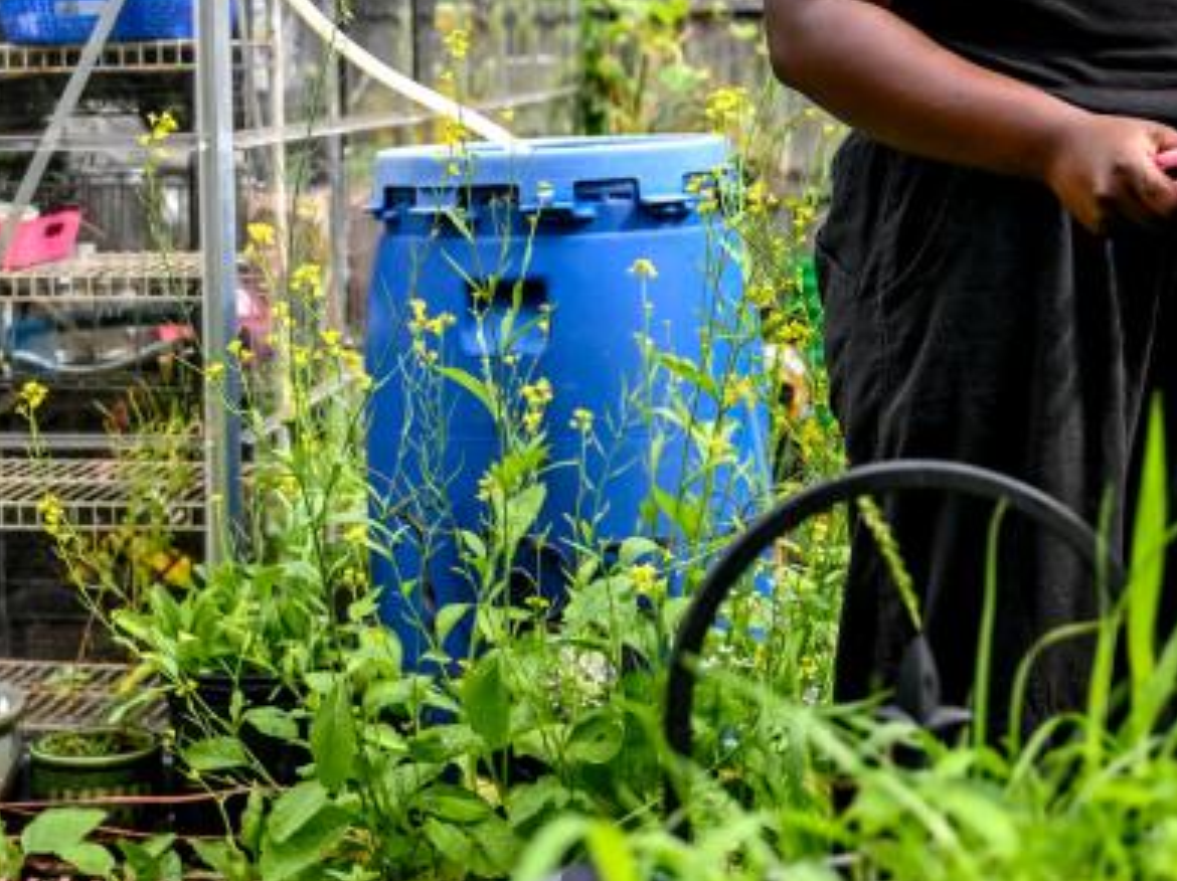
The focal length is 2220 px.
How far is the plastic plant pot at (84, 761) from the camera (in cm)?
332.8
